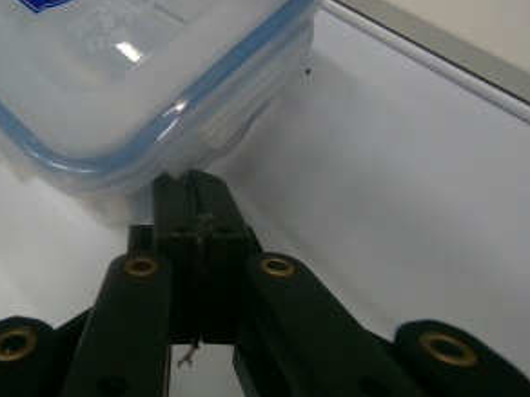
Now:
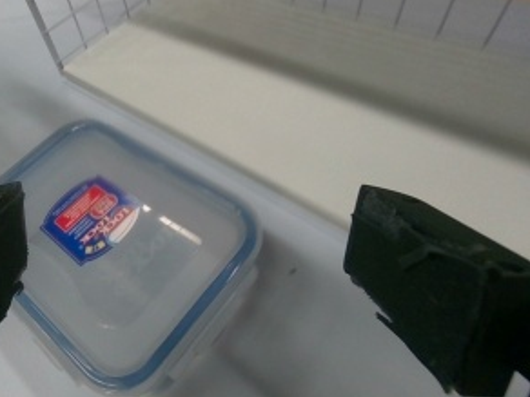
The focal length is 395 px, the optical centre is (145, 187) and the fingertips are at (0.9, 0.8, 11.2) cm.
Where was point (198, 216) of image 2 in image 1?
out of view
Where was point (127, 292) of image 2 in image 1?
[108, 47]
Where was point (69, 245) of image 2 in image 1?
out of view
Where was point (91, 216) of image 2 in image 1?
out of view
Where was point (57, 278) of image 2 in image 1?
out of view
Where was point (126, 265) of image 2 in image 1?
[108, 13]
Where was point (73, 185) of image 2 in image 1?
out of view
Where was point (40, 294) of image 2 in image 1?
out of view
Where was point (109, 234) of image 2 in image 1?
out of view
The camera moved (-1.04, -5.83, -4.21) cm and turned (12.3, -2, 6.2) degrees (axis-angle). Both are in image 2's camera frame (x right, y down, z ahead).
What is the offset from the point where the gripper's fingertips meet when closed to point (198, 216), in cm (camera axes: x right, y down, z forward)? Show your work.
Same point in image 1: out of view, so can't triangulate
Depth by eye ≈ 16.4 cm
Right of the camera = (x − centre x) × depth ÷ focal length = (198 − 145) × 16.4 ÷ 395 = 2.2 cm
Down from the camera = (y − centre y) × depth ÷ focal length = (216 − 187) × 16.4 ÷ 395 = 1.2 cm
Offset = (right, down, depth) − fingertips = (2.2, 1.2, 16.4) − (0.9, 0.8, 11.2) = (1.3, 0.4, 5.2) cm
If I closed now, would that point be between the fingertips? no
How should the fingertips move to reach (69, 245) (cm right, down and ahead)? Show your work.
Same point in image 1: out of view, so can't triangulate
Depth by eye ≈ 16.6 cm
Right of the camera = (x − centre x) × depth ÷ focal length = (69 − 145) × 16.6 ÷ 395 = -3.2 cm
Down from the camera = (y − centre y) × depth ÷ focal length = (245 − 187) × 16.6 ÷ 395 = 2.4 cm
Offset = (right, down, depth) − fingertips = (-3.2, 2.4, 16.6) − (0.9, 0.8, 11.2) = (-4.1, 1.6, 5.4) cm
If I closed now, would that point be between the fingertips? no
